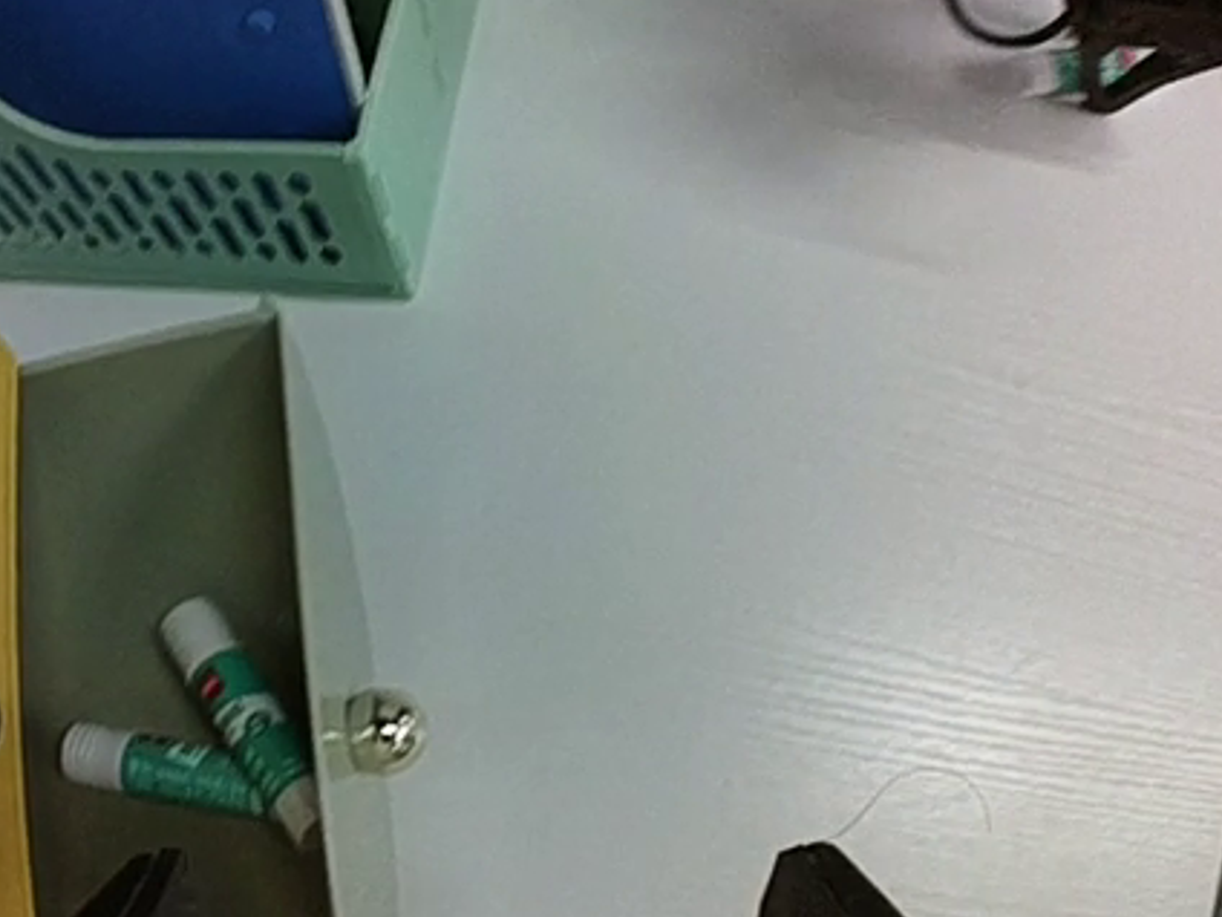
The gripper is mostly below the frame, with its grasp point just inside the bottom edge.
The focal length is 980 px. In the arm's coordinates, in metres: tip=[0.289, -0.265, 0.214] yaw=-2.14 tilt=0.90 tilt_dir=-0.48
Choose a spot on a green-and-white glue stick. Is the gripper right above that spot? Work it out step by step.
Green-and-white glue stick: pixel (113, 759)
Where the gripper would land: (557, 874)
Gap right in the image ≈ -0.128 m
Gap up in the image ≈ 0.030 m
Image right, in the arm's axes = (cos(yaw), sin(yaw)) = (cos(-2.14), sin(-2.14)) = (-0.539, -0.842)
Image up, in the arm's axes = (-sin(yaw), cos(yaw)) = (0.842, -0.539)
Move = gap right × image right + gap up × image up = -0.128 × (-0.539, -0.842) + 0.030 × (0.842, -0.539) = (0.094, 0.092) m
Target = tip + move = (0.289, -0.265) + (0.094, 0.092) = (0.383, -0.173) m
Distance to move = √(0.094² + 0.092²) = 0.132 m
Lined up (within 0.02 m)? 0.132 ≥ 0.02, so no
